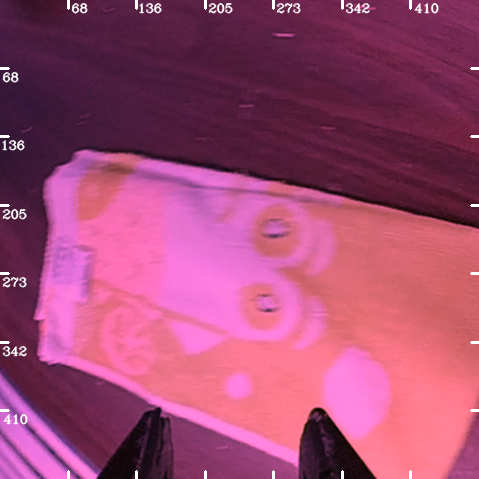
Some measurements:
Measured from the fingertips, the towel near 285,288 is 10.1 centimetres away.
